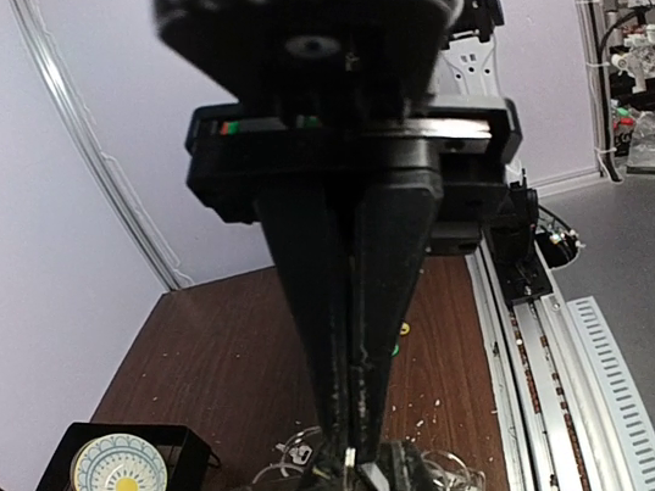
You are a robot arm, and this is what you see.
closer to camera: the spot at pixel <473, 70> or the spot at pixel <508, 160>?
spot at pixel <508, 160>
closer to camera: the spot at pixel <444, 429> or the spot at pixel <216, 158>?
spot at pixel <216, 158>
closer to camera: the spot at pixel <578, 63> or the spot at pixel <337, 252>?
spot at pixel <337, 252>
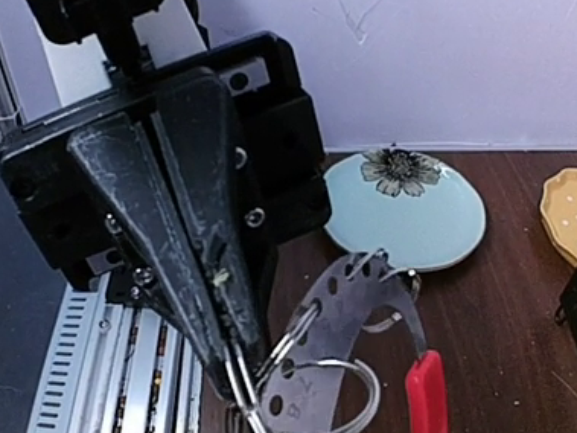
closer to camera: the spot at pixel <300, 343> or the spot at pixel <37, 322>?
spot at pixel <300, 343>
closer to camera: the spot at pixel <148, 212> or the spot at pixel <26, 307>?
spot at pixel <148, 212>
closer to camera: the spot at pixel <370, 295> or the spot at pixel <35, 102>?
spot at pixel <370, 295>
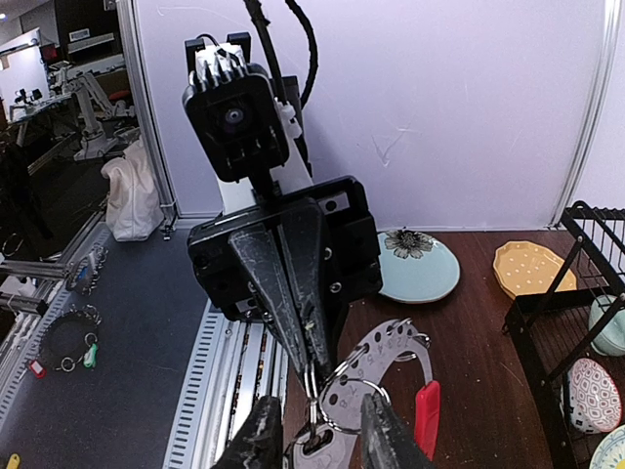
closer to camera: the spot at pixel <231, 107> or the spot at pixel <496, 269>?
spot at pixel <231, 107>
closer to camera: the spot at pixel <185, 140> or the spot at pixel <91, 116>?
spot at pixel <185, 140>
closer to camera: the spot at pixel <232, 418> or the spot at pixel <83, 80>?
spot at pixel <232, 418>
